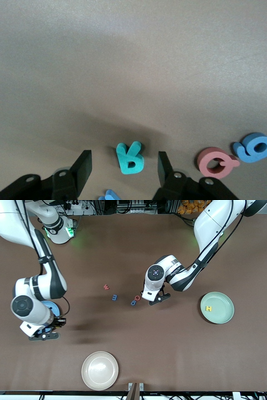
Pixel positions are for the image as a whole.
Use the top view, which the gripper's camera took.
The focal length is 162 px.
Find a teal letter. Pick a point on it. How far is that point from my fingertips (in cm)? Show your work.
Where the fingertips would meet: pixel (124, 162), depth ≈ 16.4 cm
Teal letter: pixel (130, 157), depth ≈ 16.5 cm
Forward = object depth − fingertip depth = 16.5 − 16.4 = 0.1 cm
Right of the fingertips ≈ 0.6 cm
Down from the fingertips ≈ -0.5 cm
Distance = √(forward² + right² + down²) = √(0.1² + 0.6² + (-0.5)²) = 0.8 cm
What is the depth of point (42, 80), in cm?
16.0
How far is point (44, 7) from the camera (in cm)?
14.2
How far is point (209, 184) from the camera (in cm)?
10.0
